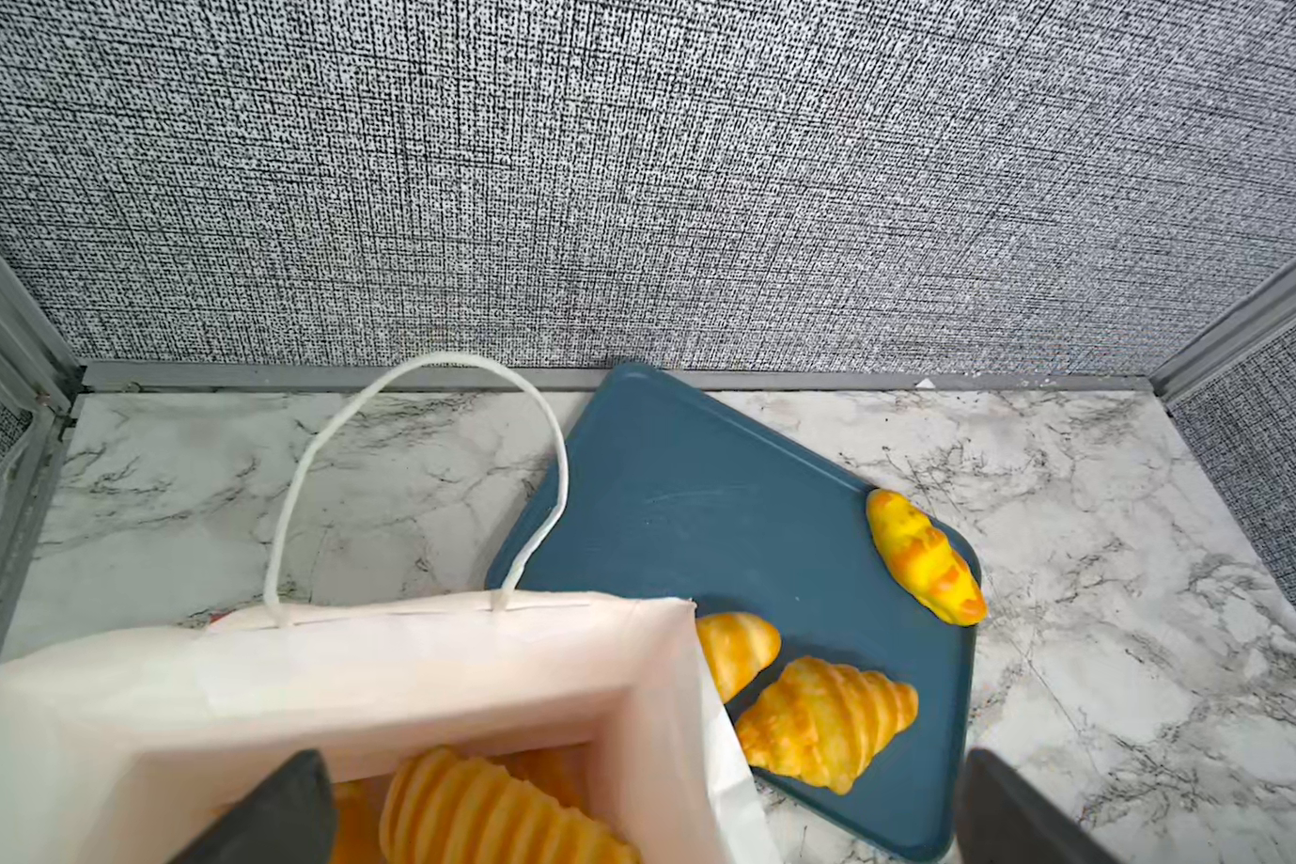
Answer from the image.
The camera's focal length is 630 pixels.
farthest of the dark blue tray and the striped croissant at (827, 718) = dark blue tray
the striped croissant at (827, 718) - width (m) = 0.091
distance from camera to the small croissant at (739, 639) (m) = 0.442
